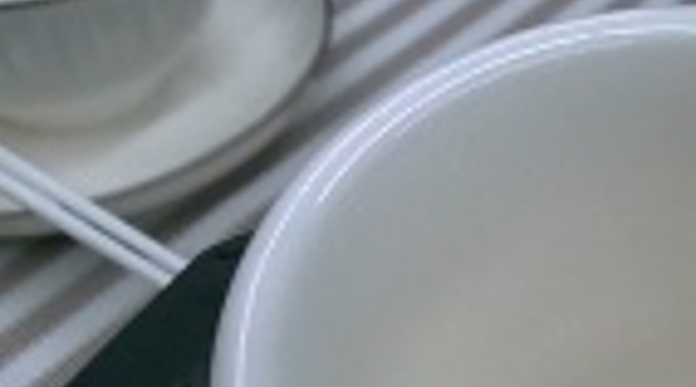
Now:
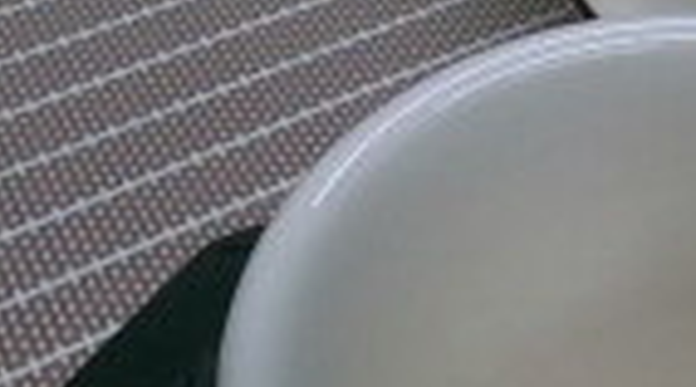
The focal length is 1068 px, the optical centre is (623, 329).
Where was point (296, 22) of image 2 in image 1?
out of view
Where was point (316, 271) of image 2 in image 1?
moved
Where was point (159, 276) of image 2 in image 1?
out of view
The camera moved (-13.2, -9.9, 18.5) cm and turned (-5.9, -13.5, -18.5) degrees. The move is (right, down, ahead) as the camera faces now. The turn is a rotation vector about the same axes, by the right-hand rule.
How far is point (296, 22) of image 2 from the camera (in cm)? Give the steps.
Match in image 1: out of view, so can't triangulate
Depth ~ 19.9 cm
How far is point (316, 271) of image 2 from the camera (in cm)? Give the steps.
Match in image 1: it moved, so can't triangulate
Depth ~ 8.0 cm
